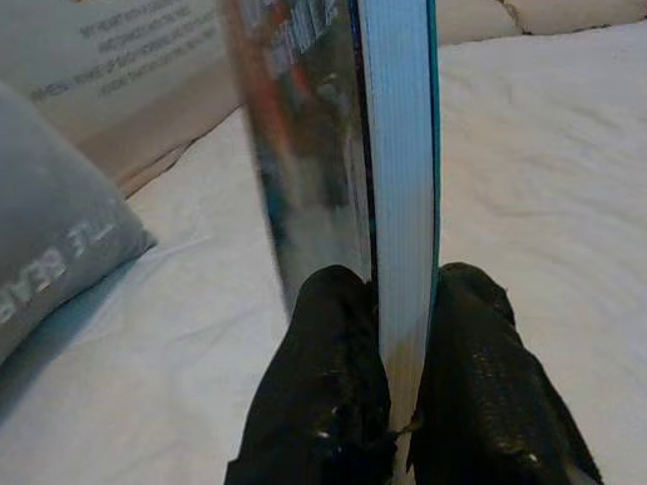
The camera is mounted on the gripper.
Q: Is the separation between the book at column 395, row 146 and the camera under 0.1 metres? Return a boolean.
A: true
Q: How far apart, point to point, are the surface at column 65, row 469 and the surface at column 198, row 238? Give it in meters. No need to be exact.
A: 0.25 metres
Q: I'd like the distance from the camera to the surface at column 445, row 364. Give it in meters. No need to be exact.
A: 0.07 metres
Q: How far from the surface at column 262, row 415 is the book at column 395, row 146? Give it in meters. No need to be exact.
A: 0.04 metres
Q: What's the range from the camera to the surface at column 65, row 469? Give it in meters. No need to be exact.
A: 0.30 metres
